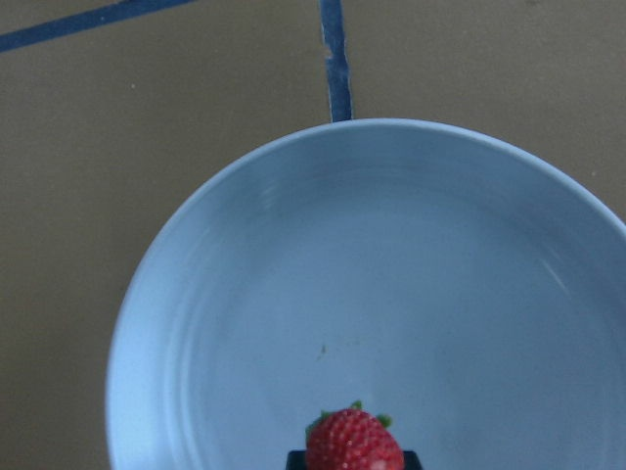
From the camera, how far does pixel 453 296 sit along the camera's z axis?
167mm

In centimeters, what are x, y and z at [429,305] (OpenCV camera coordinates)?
(4.3, 2.7, 16.9)

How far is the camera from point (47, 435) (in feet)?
0.691

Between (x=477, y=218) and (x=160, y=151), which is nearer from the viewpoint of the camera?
(x=477, y=218)

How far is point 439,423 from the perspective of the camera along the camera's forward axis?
0.165 metres

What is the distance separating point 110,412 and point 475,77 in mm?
192

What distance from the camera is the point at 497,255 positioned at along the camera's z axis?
0.163 m

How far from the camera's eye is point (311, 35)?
19.6cm

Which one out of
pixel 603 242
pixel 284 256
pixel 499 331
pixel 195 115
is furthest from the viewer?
pixel 195 115

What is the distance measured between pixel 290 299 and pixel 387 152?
0.226 ft

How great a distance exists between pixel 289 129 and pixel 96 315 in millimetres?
123

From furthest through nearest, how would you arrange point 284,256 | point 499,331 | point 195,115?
point 195,115, point 284,256, point 499,331

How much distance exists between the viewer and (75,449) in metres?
0.206

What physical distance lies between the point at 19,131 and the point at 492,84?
0.226 m

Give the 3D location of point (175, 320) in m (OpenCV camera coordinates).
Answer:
(-0.056, 0.035, 0.182)

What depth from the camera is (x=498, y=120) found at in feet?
0.570

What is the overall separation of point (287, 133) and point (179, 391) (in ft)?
0.379

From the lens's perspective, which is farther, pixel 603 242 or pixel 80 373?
pixel 80 373

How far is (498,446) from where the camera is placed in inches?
6.27

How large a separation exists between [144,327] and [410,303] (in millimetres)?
104

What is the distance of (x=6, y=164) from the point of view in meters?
0.230

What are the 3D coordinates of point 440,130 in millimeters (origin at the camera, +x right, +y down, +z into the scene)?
(42, -34, 151)

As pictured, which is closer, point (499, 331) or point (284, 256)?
point (499, 331)
